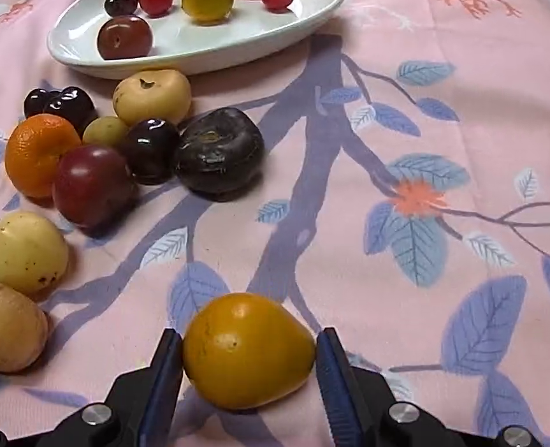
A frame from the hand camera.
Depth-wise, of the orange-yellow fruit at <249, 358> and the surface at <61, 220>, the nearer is the orange-yellow fruit at <249, 358>.
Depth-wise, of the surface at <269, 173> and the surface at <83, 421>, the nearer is the surface at <83, 421>.
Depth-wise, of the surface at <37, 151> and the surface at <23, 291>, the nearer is the surface at <23, 291>.
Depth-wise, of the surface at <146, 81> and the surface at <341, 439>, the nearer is the surface at <341, 439>.
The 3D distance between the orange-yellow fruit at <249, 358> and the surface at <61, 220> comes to 134mm.
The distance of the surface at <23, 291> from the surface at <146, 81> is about 135mm.
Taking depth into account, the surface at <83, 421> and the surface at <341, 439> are 60mm apart.
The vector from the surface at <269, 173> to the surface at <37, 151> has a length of 119mm.
